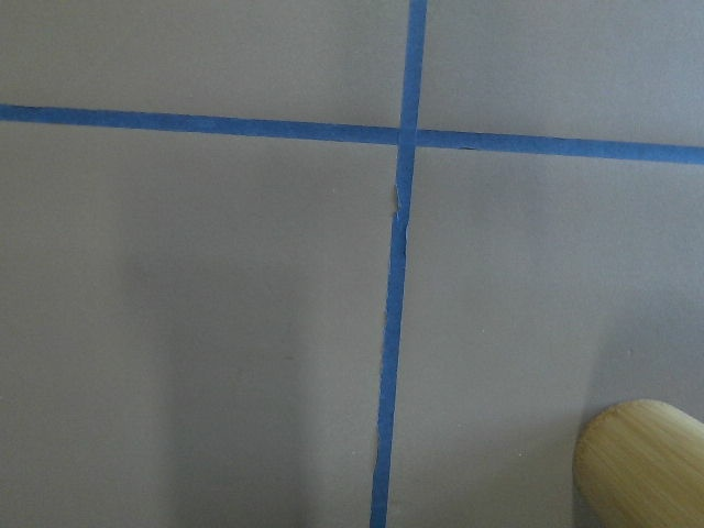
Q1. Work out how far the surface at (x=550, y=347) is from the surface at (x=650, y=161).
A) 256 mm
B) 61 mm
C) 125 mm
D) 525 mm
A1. C

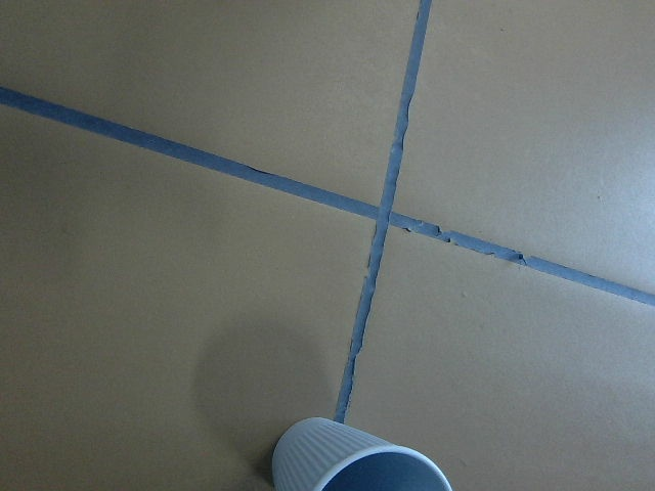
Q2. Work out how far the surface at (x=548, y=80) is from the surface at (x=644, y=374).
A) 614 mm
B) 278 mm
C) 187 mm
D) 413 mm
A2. B

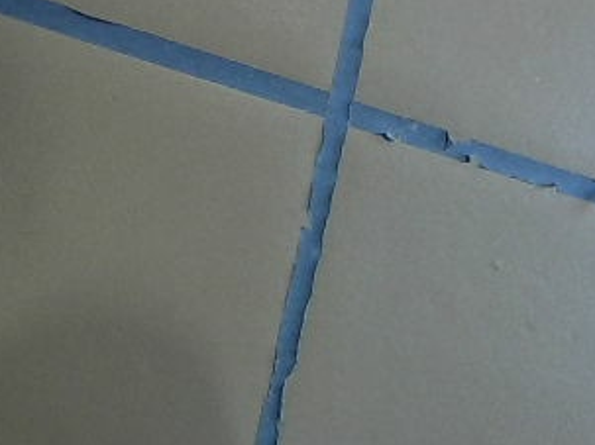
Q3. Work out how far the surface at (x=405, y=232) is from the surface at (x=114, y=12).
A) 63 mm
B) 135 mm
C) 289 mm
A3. B

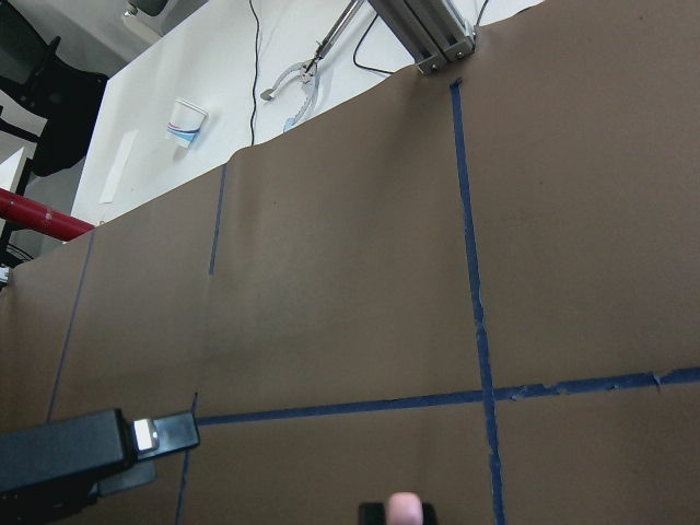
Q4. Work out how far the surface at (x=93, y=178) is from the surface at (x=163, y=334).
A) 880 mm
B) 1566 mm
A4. A

